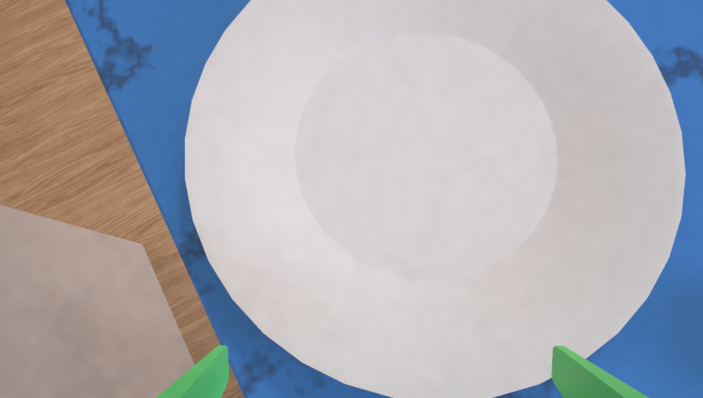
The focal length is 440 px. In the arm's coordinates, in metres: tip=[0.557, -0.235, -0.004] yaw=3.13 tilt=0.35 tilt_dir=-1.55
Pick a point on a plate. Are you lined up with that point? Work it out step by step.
Plate: pixel (434, 184)
Spot straight below the gripper: (384, 350)
Gap right in the picture ~ 0.024 m
Gap up in the picture ~ 0.068 m
Picture right, in the arm's axes = (cos(yaw), sin(yaw)) = (cos(3.13), sin(3.13)) = (-1.000, 0.012)
Picture up, in the arm's axes = (-sin(yaw), cos(yaw)) = (-0.012, -1.000)
Move = gap right * picture right + gap up * picture up = 0.024 * (-1.000, 0.012) + 0.068 * (-0.012, -1.000) = (-0.025, -0.068) m
New position = tip + move = (0.557, -0.235) + (-0.025, -0.068) = (0.532, -0.303) m
Length of the move = sqrt((-0.025)**2 + (-0.068)**2) = 0.072 m
Lined up (within 0.02 m)? 0.072 >= 0.02, so no
